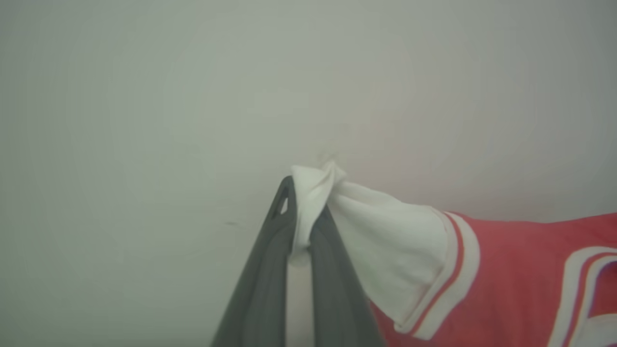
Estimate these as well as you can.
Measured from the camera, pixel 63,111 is 24 cm away.
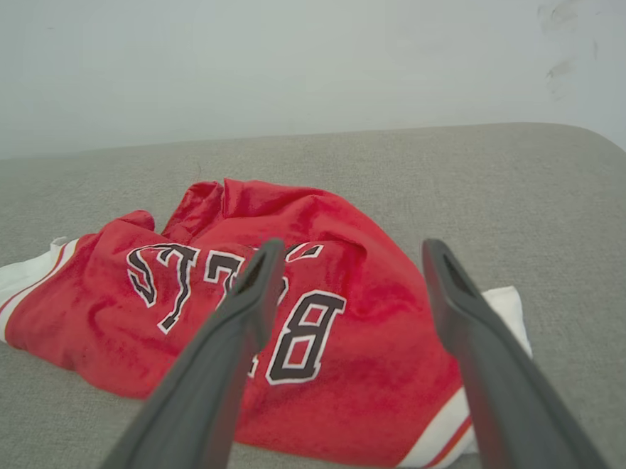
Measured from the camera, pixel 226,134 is 69 cm away.
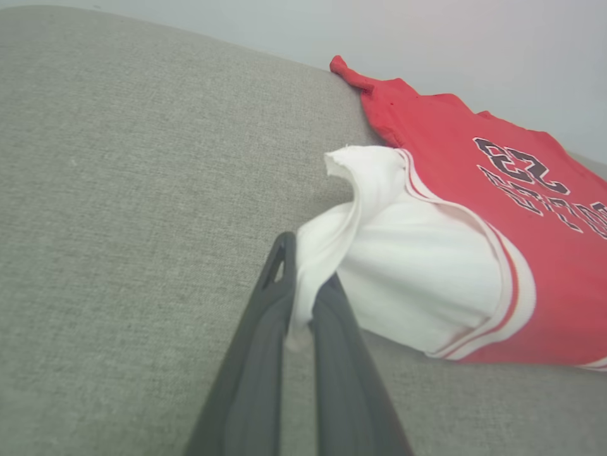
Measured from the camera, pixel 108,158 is 19 cm away.
